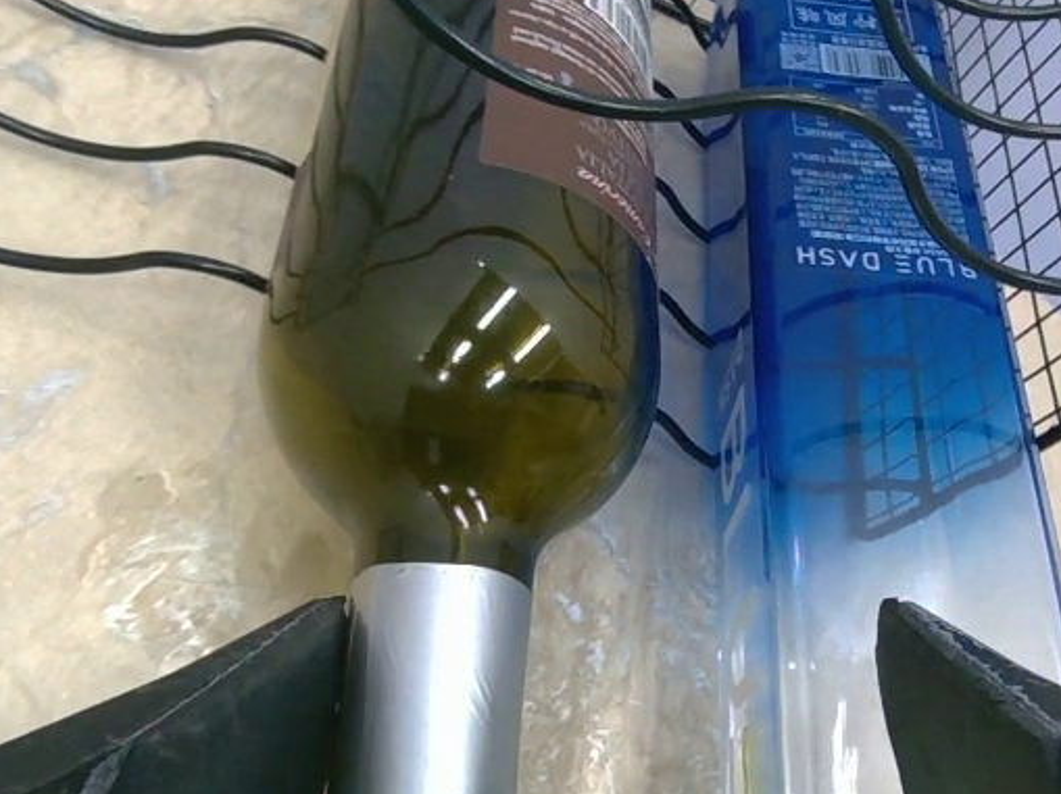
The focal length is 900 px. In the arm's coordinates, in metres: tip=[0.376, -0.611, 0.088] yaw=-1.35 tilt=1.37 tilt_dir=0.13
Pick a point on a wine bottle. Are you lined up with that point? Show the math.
Wine bottle: at (459, 334)
Where the gripper would land, going straight down: (501, 715)
Offset right in the image ≈ -0.034 m
Offset up in the image ≈ 0.034 m
Image right, in the arm's axes = (cos(yaw), sin(yaw)) = (cos(-1.35), sin(-1.35)) = (0.219, -0.976)
Image up, in the arm's axes = (-sin(yaw), cos(yaw)) = (0.976, 0.219)
Move = offset right × image right + offset up × image up = -0.034 × (0.219, -0.976) + 0.034 × (0.976, 0.219) = (0.026, 0.041) m
Goal = tip + move = (0.376, -0.611) + (0.026, 0.041) = (0.402, -0.570) m
Distance to move = √(0.026² + 0.041²) = 0.049 m
Lined up (within 0.02 m)? 0.049 ≥ 0.02, so no
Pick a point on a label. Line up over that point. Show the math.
Label: at (570, 19)
Where the gripper would land, going straight down: (501, 715)
Offset right in the image ≈ -0.022 m (measured in the arm's xy plane; from this camera angle, the point appears right of the landing spot)
Offset up in the image ≈ 0.111 m
Image right, in the arm's axes = (cos(yaw), sin(yaw)) = (cos(-1.35), sin(-1.35)) = (0.219, -0.976)
Image up, in the arm's axes = (-sin(yaw), cos(yaw)) = (0.976, 0.219)
Move = offset right × image right + offset up × image up = -0.022 × (0.219, -0.976) + 0.111 × (0.976, 0.219) = (0.104, 0.046) m
Goal = tip + move = (0.376, -0.611) + (0.104, 0.046) = (0.480, -0.565) m
Distance to move = √(0.104² + 0.046²) = 0.114 m
Lined up to begin with (within 0.02 m)? 0.114 ≥ 0.02, so no
